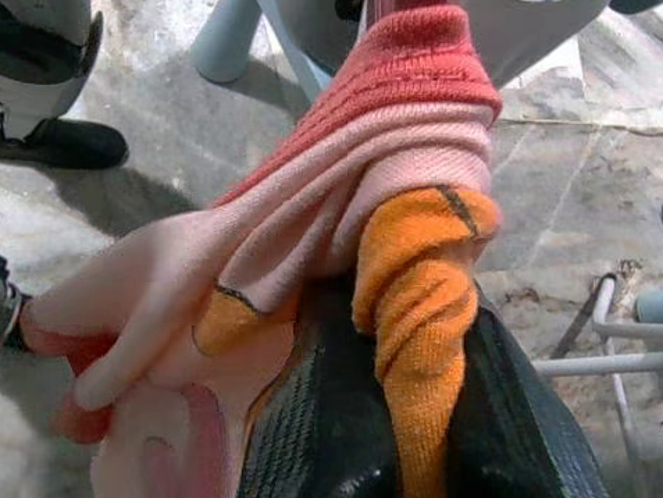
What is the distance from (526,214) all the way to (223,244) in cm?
100.6

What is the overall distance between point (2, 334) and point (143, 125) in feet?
1.298

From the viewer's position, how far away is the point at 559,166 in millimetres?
1072

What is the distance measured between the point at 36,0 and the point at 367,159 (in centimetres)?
43.1

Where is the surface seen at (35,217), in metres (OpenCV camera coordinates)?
(-0.381, -0.040, 0.727)

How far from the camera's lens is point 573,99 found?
44.11 inches

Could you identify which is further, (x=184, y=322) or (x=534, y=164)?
(x=534, y=164)

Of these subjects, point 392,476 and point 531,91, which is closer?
point 392,476

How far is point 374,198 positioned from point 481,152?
0.049 feet

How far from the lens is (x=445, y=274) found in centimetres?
6.1

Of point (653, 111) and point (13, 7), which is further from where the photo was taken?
point (653, 111)

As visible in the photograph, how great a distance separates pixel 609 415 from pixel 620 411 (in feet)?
0.091

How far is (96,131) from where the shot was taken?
748 millimetres

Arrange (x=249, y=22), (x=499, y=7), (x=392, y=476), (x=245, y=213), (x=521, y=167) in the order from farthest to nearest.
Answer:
(x=521, y=167) > (x=249, y=22) > (x=499, y=7) > (x=245, y=213) > (x=392, y=476)

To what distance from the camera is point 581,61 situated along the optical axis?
1149 millimetres

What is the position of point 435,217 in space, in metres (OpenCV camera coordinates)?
(0.012, -0.003, 0.062)

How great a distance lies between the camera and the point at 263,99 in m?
0.874

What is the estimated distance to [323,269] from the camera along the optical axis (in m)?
0.079

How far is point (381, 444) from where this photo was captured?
0.055m

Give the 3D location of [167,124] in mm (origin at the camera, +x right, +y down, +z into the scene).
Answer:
(-236, -180, 812)

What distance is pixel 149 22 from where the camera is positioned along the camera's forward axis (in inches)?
32.87

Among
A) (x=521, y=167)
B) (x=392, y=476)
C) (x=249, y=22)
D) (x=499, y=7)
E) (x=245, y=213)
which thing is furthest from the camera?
(x=521, y=167)
